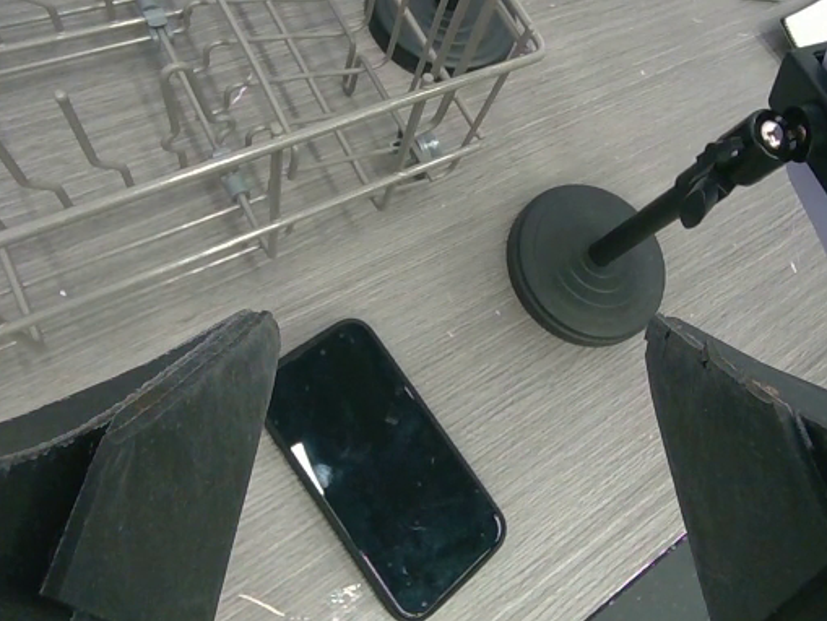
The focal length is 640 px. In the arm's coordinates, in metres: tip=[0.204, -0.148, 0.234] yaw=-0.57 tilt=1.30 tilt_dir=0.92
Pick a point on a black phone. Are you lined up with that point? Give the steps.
Black phone: pixel (413, 516)
Where the gripper would land if it went straight down: (345, 431)
Offset right in the picture ~ 0.038 m
Offset up in the picture ~ -0.041 m
Picture right, in the arm's axes = (cos(yaw), sin(yaw)) = (cos(-0.57), sin(-0.57)) = (0.842, -0.540)
Picture up, in the arm's axes = (-sin(yaw), cos(yaw)) = (0.540, 0.842)
Move = offset right * picture right + offset up * picture up = 0.038 * (0.842, -0.540) + (-0.041) * (0.540, 0.842) = (0.010, -0.055) m
Goal = tip + move = (0.204, -0.148) + (0.010, -0.055) = (0.214, -0.203) m
Distance to move = sqrt(0.010**2 + (-0.055)**2) = 0.056 m
Lined up (within 0.02 m)? 0.056 >= 0.02, so no
